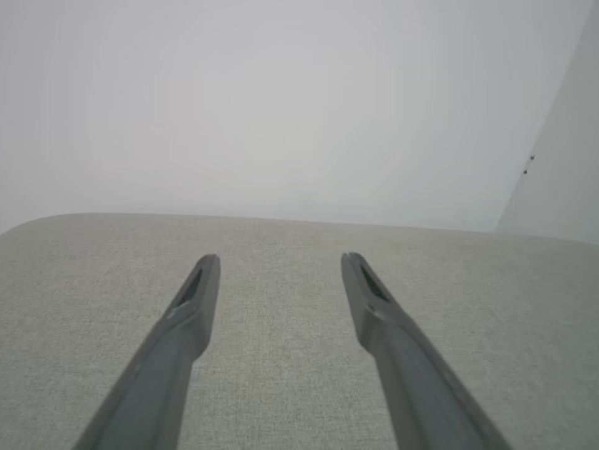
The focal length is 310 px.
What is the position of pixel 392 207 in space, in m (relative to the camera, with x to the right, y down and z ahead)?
(0.231, -0.043, 0.773)

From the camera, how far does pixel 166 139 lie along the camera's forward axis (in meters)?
0.612

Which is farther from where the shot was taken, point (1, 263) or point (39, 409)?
point (1, 263)

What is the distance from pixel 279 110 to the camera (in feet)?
2.038

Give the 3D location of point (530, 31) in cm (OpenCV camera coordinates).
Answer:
(48.1, -40.1, 62.5)

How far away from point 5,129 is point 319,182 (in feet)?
2.138

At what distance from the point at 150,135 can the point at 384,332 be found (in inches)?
25.75

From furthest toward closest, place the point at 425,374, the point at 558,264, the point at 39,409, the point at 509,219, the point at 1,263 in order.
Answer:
the point at 509,219, the point at 558,264, the point at 1,263, the point at 39,409, the point at 425,374

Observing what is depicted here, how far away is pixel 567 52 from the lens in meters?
0.660

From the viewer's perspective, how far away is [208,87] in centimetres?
57.7

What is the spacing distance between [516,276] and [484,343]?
6.87 inches

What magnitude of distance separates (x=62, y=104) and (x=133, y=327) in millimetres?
528

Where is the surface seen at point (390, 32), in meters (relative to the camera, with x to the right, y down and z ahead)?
(0.175, -0.370, 0.581)

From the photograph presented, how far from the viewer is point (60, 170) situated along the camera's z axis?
60.4cm

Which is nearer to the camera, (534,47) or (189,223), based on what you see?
(189,223)

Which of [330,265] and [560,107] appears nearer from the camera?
[330,265]

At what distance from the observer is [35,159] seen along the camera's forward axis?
1.915 ft

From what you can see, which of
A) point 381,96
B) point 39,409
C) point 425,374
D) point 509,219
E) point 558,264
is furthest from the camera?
point 509,219

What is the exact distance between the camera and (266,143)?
649 millimetres

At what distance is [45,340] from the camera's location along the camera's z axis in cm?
24.6

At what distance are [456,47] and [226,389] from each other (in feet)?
2.374

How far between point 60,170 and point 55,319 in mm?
480

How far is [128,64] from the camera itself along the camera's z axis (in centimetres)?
53.4
